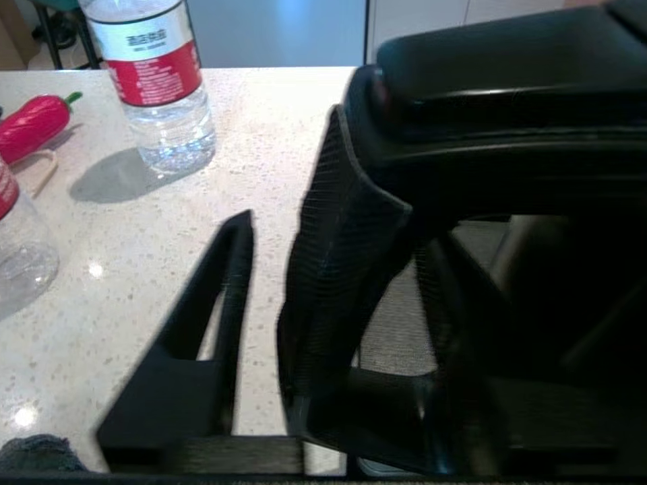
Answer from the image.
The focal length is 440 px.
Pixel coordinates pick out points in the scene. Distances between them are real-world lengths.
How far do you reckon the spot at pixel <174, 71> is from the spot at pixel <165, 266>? 13.4 centimetres.
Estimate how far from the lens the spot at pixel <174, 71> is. 29.5 centimetres.
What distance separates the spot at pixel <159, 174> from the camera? 34.9 centimetres.
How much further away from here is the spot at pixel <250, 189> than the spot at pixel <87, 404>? 11.9 centimetres.
